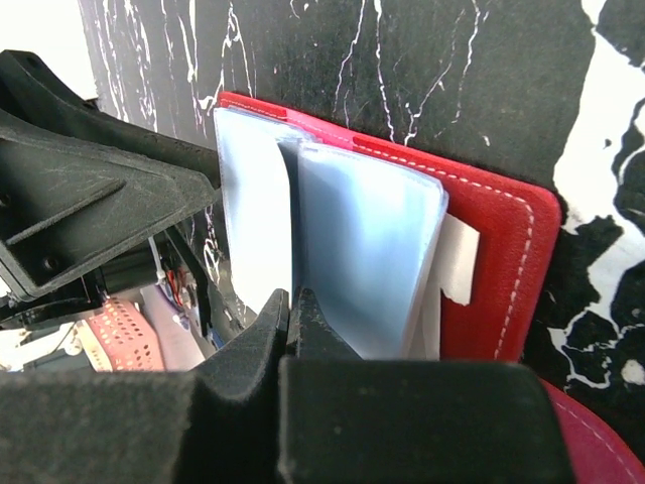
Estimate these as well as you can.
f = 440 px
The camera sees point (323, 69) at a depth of 13.2 centimetres.
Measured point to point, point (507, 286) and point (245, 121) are 11.4 centimetres apart.
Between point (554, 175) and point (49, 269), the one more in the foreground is point (554, 175).
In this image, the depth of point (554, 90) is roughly 7.7 centimetres.
